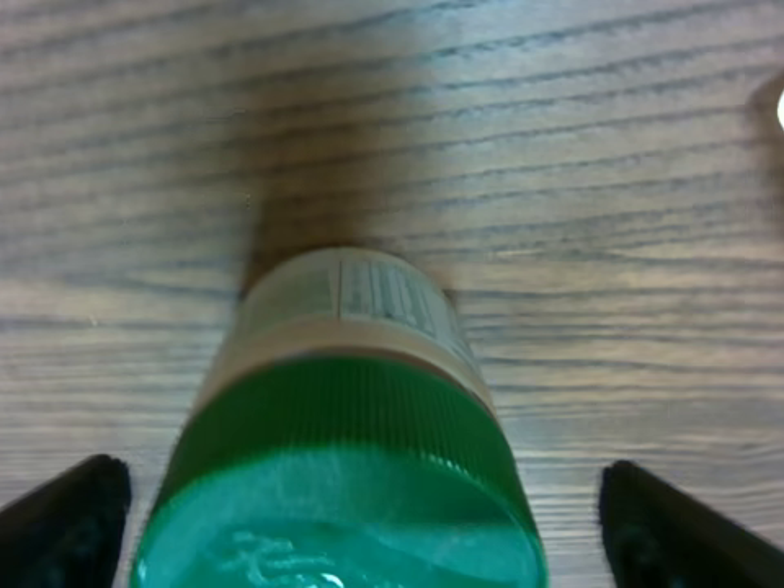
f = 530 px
**Question:** Could you tell me how far to the left or right the green ribbed cap at (340, 484) is from the fingers in millimetres? Leave out the unit. Positive means right.
**Answer:** -4

**Question:** To aim at the green ribbed cap at (340, 484), must I shift up or down in what my camera sees?
**Answer:** up

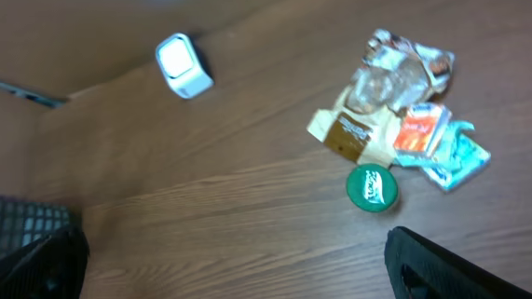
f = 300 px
**Question:** Could you tell me how far to the left or right the ribbed green cap at (372, 186) is from the fingers in millimetres? Leave out the unit. Count right as positive.
**Answer:** +175

